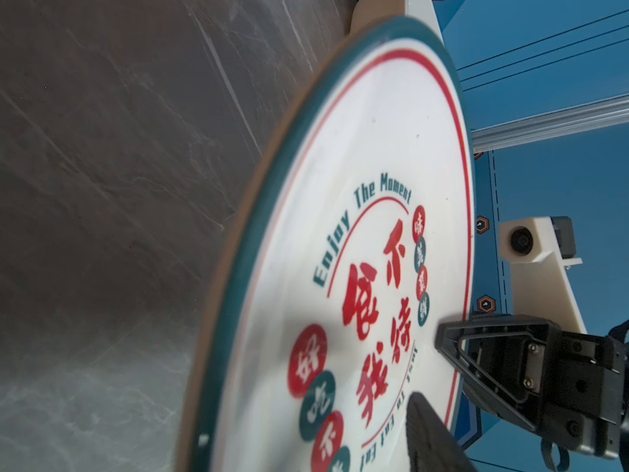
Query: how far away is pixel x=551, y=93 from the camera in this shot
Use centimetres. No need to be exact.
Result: about 62 cm
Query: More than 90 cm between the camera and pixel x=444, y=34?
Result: no
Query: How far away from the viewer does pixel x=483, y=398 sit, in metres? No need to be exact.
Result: about 0.19 m
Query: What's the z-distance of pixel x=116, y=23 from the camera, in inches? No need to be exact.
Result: about 7 in
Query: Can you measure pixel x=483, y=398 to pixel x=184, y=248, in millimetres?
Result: about 209 mm
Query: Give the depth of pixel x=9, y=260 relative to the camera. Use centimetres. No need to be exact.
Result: about 13 cm
